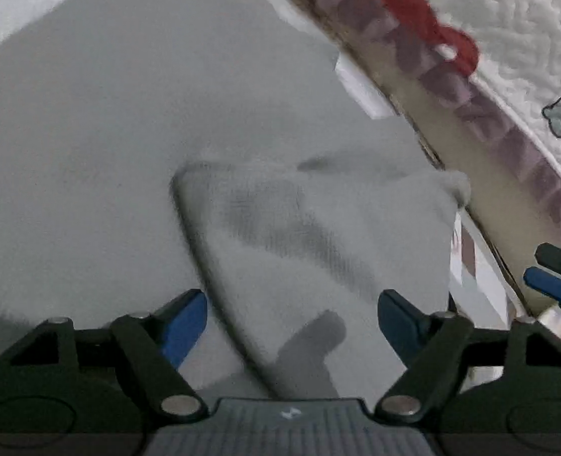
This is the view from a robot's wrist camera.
(1) Can you tell me whether pixel (505,205) or pixel (287,54) is closer to the camera?
Solution: Pixel (287,54).
(2) For the log: distance between pixel (287,54) and pixel (505,205) (centimetres)?
Solution: 37.1 cm.
(3) Checking: how far is pixel (431,110) from pixel (235,21) (centimetres)?
Solution: 26.1 cm.
(4) quick check: pixel (431,110) or pixel (128,110) closer to cam?
Solution: Pixel (128,110).
(5) Answer this for the image: pixel (539,57) closer to the camera than pixel (235,21)?
Solution: No.
(6) Find the distance between pixel (438,52) and the camera. Give it in centimetres.
Solution: 34.6 cm.
(7) What's the spatial distance between pixel (438,52) and pixel (128,110) (centimetres)?
Solution: 32.8 cm.
